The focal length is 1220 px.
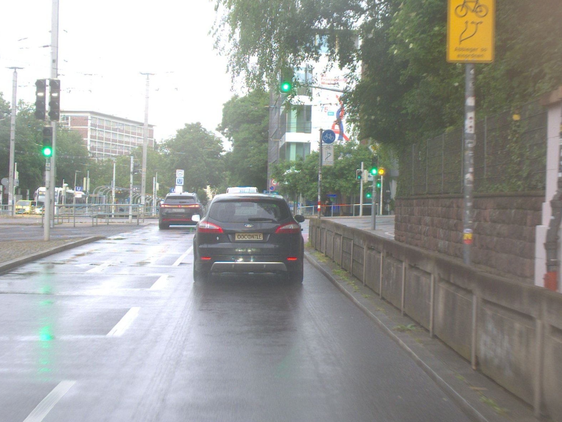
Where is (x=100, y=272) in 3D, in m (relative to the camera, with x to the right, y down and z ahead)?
(-3.43, 1.17, 23.10)

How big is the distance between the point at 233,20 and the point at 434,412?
24.4m

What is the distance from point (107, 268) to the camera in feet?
79.2

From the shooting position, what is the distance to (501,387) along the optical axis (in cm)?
897

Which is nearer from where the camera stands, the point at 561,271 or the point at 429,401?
the point at 429,401

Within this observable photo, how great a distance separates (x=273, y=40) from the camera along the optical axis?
31154 millimetres

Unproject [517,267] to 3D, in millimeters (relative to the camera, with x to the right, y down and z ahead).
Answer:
(3572, 847, 18468)

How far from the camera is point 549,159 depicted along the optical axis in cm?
1685

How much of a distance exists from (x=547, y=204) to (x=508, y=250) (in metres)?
2.83

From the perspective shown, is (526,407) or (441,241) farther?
(441,241)

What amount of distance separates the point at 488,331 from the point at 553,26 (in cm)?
920

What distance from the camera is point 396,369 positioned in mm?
10604

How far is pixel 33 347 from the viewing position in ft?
39.4

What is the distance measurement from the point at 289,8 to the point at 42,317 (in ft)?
55.9

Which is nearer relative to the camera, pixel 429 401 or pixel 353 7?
pixel 429 401

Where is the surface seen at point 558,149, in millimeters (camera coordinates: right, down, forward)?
(3624, -800, 15982)

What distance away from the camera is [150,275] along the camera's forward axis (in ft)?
61.6

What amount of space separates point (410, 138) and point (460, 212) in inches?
350

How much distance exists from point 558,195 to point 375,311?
9.19 feet

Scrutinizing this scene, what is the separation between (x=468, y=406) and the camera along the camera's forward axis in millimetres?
8601

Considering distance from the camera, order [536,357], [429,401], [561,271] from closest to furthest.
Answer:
[536,357]
[429,401]
[561,271]

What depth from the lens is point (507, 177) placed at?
20007 mm

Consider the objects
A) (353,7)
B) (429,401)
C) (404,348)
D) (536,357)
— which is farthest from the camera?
(353,7)
